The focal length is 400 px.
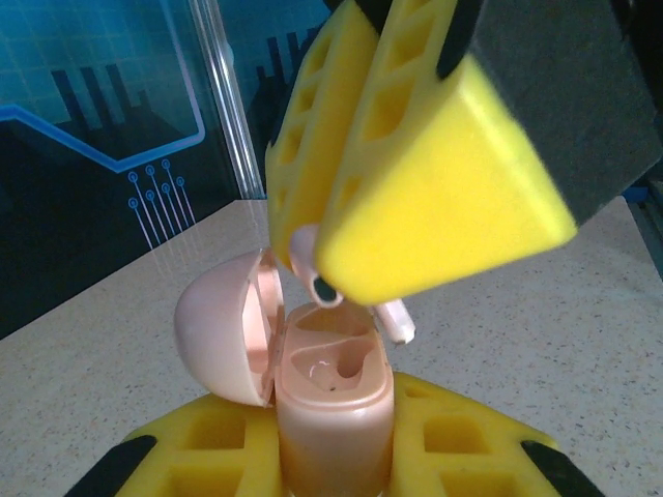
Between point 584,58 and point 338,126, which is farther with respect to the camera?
point 338,126

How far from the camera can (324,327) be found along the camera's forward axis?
8.4 cm

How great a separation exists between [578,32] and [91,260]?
678 millimetres

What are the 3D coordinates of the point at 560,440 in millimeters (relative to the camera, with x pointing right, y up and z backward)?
(147, -124, -256)

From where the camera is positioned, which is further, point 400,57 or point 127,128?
point 127,128

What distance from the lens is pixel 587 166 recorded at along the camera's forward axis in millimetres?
64

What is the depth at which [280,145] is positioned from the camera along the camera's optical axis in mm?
96

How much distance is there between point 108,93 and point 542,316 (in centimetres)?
67.0

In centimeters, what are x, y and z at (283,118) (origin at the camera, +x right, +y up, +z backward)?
(-1.2, 3.3, -10.2)

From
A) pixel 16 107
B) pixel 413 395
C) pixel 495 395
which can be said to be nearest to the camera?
pixel 413 395

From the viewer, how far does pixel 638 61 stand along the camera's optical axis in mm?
81

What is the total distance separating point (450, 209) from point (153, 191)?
2.382 ft

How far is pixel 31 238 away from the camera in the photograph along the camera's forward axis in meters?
0.532

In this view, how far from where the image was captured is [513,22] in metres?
0.054

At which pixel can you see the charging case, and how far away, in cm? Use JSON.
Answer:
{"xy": [334, 409], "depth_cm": 5.9}

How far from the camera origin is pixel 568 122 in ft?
0.199

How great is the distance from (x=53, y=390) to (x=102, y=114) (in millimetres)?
419

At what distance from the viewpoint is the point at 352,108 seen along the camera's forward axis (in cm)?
8.7
